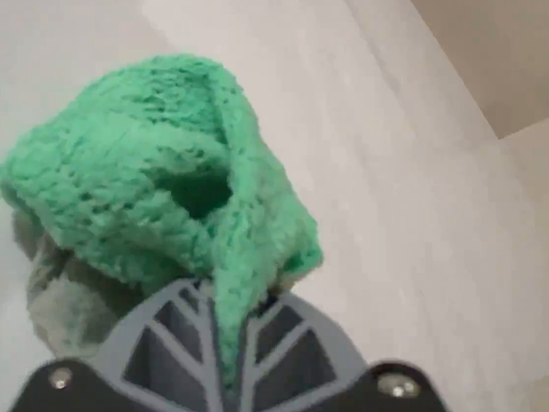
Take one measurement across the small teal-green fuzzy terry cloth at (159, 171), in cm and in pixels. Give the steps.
Physical span ≈ 7.0 cm
Opposite edges: (73, 101), (291, 278)
Span in pixels = √((291 - 73)² + (278 - 101)²) = 281 px
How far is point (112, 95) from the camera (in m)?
0.122
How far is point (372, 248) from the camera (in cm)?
26.1
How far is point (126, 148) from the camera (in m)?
0.105
